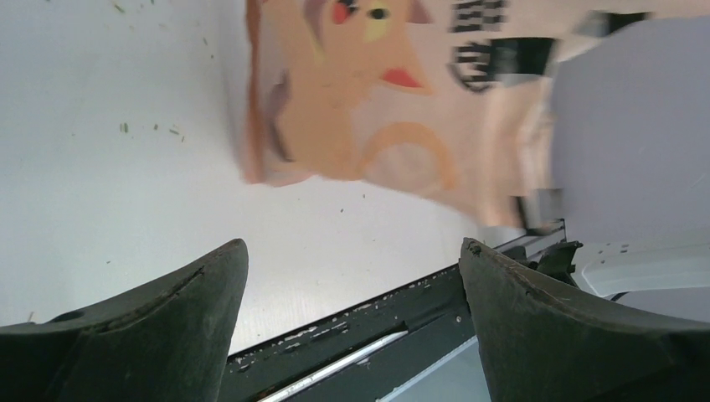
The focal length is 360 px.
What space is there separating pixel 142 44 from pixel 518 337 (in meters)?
0.350

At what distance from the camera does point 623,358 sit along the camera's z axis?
0.191ft

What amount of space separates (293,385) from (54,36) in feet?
1.209

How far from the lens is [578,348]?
7.0 centimetres

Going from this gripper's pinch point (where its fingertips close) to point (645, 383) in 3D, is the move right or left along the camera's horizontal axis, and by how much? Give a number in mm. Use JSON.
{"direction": "right", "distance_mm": 47}

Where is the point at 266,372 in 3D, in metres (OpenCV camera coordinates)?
(-0.090, 0.169, 0.355)

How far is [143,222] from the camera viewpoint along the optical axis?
0.296 meters

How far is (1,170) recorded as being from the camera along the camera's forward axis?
0.244 meters

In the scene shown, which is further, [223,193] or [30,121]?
[223,193]

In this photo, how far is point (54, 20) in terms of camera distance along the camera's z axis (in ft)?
0.872

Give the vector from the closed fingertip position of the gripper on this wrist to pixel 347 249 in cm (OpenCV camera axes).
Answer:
(-1.0, 3.9, 27.9)

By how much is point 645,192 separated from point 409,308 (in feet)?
1.867

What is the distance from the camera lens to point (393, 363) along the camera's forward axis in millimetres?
460

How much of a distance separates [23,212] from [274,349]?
23.5 centimetres

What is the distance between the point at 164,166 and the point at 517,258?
60.4 cm

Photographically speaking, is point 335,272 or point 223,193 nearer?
point 223,193

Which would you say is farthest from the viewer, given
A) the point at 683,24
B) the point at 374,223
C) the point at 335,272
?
the point at 683,24

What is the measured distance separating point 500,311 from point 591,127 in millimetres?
813

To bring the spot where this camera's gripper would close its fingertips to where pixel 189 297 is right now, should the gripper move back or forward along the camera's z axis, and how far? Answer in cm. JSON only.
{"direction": "back", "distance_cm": 5.3}

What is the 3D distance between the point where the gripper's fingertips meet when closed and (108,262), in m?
0.234

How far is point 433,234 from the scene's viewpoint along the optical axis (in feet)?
1.740

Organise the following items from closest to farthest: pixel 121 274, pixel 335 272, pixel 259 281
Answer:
pixel 121 274
pixel 259 281
pixel 335 272

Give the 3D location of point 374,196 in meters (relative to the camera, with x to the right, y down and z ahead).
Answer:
(0.023, -0.008, 0.461)

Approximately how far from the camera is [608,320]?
0.216 ft

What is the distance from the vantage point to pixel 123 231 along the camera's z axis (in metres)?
0.287

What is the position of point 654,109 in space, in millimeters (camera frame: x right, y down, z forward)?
(561, -176, 672)
